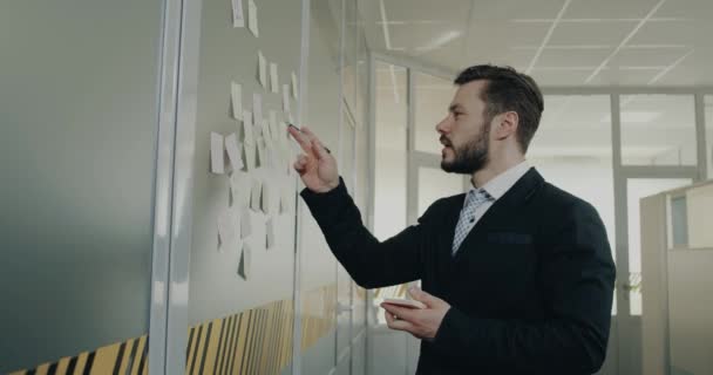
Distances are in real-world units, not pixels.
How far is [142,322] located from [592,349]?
0.84 metres

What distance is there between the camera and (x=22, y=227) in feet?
2.03

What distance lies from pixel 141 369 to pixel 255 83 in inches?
29.8

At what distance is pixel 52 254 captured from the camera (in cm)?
67

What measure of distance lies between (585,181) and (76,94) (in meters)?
6.73

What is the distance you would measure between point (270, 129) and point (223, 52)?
40 centimetres

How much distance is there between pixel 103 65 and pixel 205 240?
0.46m

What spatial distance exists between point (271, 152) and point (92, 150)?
0.89m

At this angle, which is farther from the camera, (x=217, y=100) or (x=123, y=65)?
(x=217, y=100)

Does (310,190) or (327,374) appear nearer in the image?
(310,190)

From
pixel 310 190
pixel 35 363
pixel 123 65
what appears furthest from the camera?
pixel 310 190

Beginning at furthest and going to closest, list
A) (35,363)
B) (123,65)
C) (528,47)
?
(528,47)
(123,65)
(35,363)

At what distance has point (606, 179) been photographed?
22.3 feet

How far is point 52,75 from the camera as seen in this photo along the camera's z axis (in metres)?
0.65

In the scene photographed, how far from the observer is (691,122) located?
6938 mm

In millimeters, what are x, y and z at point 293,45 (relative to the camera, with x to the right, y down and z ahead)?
(-191, -435, 1916)

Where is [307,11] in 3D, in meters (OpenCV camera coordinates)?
(-0.17, -0.60, 2.15)

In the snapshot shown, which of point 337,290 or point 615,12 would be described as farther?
point 615,12

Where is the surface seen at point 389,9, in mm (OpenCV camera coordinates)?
(247, -1311, 4633)

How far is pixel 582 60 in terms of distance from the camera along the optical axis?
5867 mm

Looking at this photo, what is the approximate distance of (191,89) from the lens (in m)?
1.02

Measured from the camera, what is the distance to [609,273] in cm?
124

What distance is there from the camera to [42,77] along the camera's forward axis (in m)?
0.64
